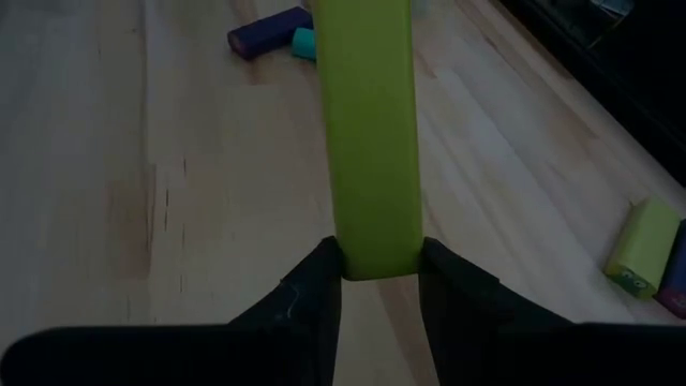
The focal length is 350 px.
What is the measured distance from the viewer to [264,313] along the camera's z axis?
0.06 meters

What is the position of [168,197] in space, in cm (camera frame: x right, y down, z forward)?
(-10.0, 0.1, 19.5)

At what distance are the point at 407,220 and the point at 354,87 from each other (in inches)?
1.47

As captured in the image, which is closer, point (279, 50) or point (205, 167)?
point (205, 167)

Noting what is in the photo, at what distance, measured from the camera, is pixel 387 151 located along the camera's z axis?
90 mm

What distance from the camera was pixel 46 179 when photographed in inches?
7.44

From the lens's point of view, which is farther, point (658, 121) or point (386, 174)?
point (658, 121)

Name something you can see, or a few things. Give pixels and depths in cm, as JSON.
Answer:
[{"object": "yellow-green block", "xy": [369, 128], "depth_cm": 8.9}]

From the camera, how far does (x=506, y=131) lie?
0.28m

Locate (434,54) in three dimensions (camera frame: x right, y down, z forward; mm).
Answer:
(84, -134, 326)

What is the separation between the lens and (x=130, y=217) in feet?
0.60

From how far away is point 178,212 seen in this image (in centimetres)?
19.1

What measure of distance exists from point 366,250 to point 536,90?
0.996ft

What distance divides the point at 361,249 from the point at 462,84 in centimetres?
25.8

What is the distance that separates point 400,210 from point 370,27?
0.153 ft

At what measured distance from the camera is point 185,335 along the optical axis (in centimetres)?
3.4

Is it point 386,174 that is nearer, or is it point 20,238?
point 386,174

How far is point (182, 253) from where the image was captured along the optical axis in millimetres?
178
